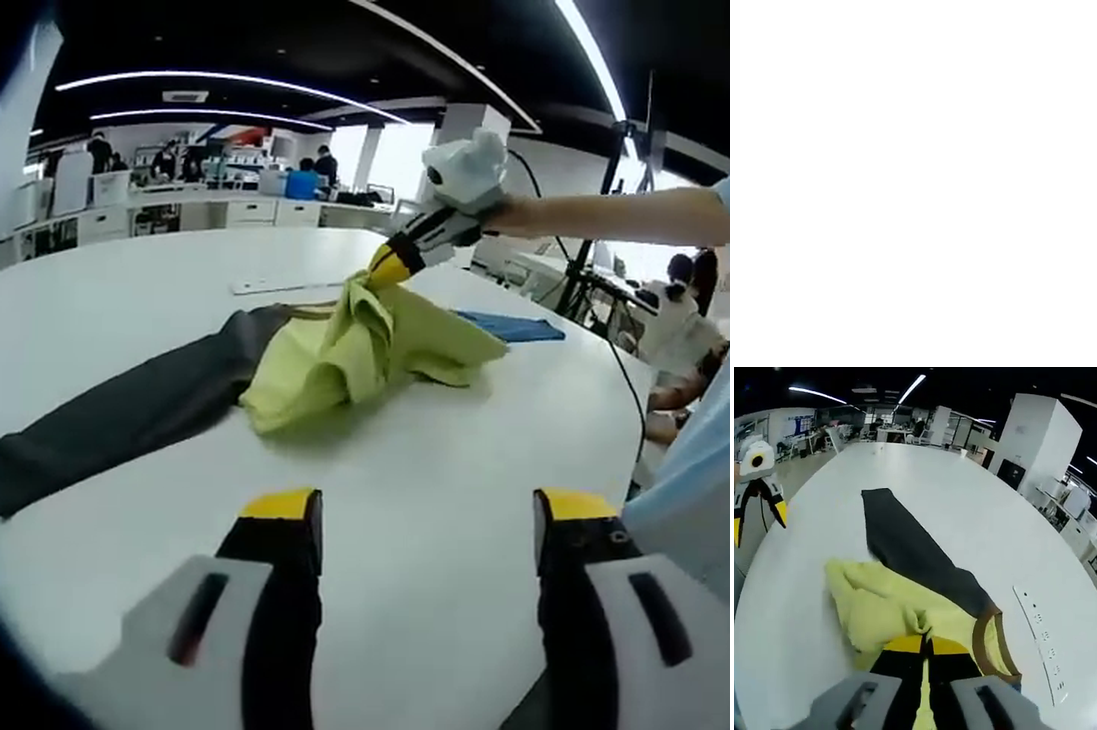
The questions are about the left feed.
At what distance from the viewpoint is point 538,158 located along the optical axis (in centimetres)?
381.3

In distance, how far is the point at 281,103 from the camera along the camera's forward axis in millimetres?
4749

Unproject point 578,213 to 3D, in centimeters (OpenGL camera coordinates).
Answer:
(20.6, 15.4, -24.1)

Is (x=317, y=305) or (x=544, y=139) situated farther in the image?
(x=544, y=139)

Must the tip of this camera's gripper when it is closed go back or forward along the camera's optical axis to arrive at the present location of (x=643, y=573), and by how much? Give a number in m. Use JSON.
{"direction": "back", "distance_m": 0.083}

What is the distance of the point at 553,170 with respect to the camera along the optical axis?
371.5 centimetres

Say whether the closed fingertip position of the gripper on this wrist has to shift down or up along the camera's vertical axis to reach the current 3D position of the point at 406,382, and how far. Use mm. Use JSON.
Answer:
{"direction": "up", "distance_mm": 28}

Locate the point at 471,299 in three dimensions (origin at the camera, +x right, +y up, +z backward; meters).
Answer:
(0.239, 0.150, -0.683)

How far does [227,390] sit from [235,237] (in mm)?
714

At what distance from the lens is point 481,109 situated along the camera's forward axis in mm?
3207

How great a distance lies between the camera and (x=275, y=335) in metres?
0.375

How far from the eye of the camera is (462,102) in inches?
134.30

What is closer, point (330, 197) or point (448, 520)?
point (448, 520)

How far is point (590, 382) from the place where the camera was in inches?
16.75

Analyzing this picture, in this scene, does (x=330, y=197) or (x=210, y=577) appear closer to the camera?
(x=210, y=577)

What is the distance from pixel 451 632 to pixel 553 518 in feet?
0.376

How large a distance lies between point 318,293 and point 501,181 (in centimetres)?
36.1

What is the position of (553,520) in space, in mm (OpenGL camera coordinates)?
(56, -50, -79)

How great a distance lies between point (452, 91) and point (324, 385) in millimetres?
5009

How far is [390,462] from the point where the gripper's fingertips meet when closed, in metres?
0.126

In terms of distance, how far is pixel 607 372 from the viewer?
476 mm

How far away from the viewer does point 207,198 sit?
1.982 m

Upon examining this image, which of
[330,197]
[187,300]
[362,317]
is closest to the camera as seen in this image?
[362,317]

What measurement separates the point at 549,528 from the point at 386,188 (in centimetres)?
504.6

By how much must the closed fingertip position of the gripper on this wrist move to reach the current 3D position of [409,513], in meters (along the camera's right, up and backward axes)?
(0.007, -0.056, -0.081)

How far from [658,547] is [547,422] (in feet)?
0.648

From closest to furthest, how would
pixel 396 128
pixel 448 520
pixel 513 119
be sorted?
pixel 448 520 → pixel 513 119 → pixel 396 128
